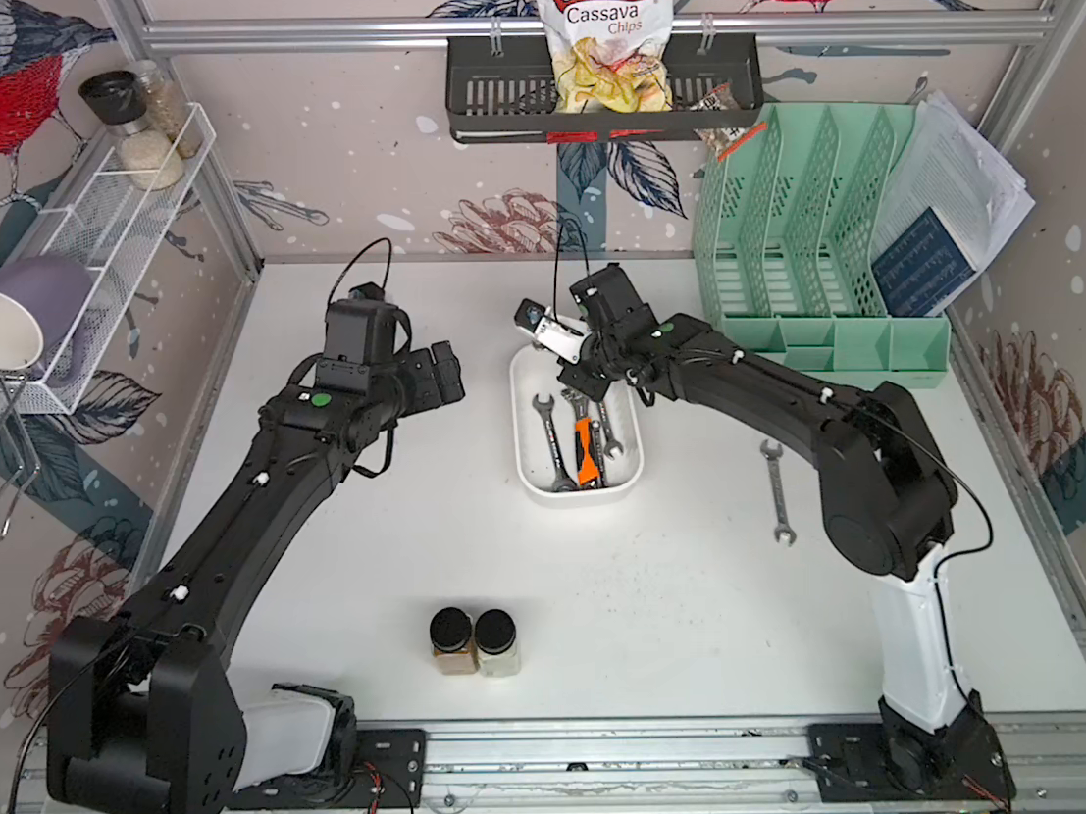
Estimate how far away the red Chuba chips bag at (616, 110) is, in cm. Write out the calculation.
Physical size ~ 13.4 cm
Endpoints: (563, 110), (669, 110)
Apparent size = 669 - 563 = 106 px
Focal length ~ 710 px
Depth = focal length * physical size / apparent size = 710 * 13.4 / 106 = 89.8 cm
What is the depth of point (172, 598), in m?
0.44
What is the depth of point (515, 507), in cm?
94.7
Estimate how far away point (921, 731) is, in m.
0.64
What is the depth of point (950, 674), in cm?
61.9
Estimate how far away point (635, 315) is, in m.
0.76
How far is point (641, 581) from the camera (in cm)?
87.8
